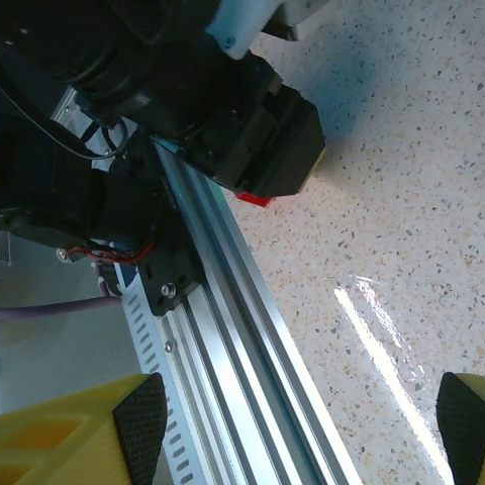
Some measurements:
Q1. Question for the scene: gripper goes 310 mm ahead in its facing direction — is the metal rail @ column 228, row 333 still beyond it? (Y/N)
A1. N.

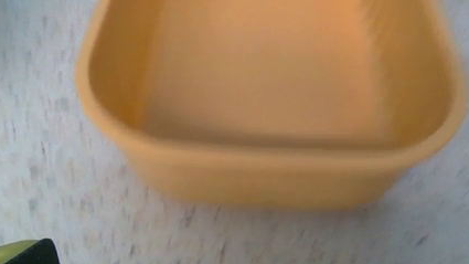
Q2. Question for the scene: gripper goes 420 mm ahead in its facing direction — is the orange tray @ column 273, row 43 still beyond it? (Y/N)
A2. N.

